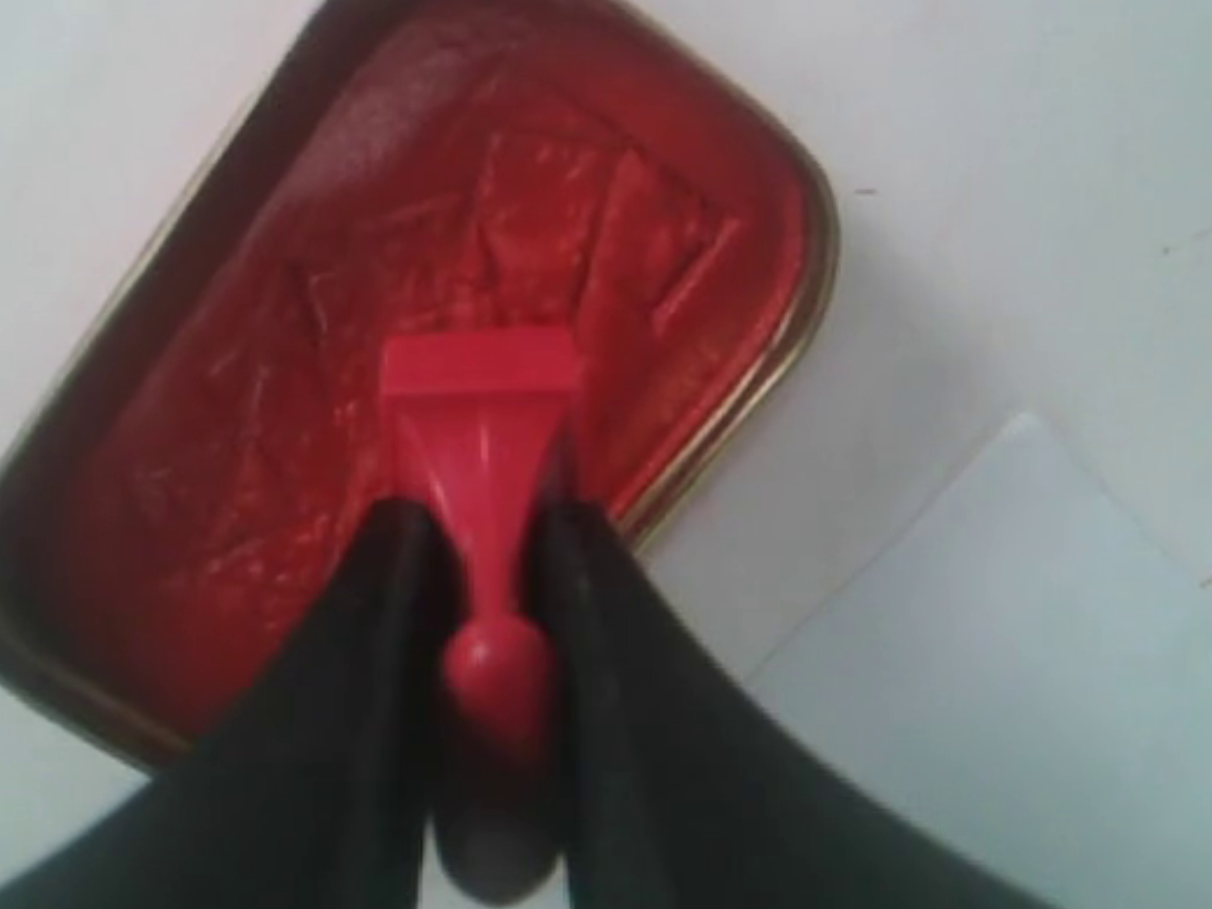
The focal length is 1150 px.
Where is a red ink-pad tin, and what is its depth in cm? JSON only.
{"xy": [477, 148], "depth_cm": 16.5}
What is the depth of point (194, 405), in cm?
17.1
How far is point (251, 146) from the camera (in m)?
0.17
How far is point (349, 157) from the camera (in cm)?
16.6
